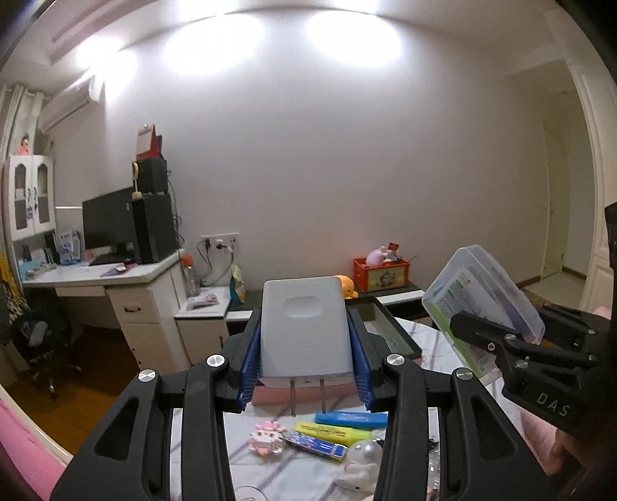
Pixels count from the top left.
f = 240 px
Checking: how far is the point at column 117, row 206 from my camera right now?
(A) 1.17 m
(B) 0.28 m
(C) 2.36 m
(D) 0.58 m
A
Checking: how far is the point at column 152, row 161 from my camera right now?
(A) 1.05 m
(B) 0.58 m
A
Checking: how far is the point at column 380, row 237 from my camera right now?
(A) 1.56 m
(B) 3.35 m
A
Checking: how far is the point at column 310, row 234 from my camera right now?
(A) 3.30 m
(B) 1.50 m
B
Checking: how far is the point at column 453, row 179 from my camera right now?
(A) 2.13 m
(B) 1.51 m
B
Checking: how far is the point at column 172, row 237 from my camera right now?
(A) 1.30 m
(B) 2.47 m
A
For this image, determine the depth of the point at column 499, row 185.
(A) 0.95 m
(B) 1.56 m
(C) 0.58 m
B
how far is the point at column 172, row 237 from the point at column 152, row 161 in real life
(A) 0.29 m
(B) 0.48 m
B
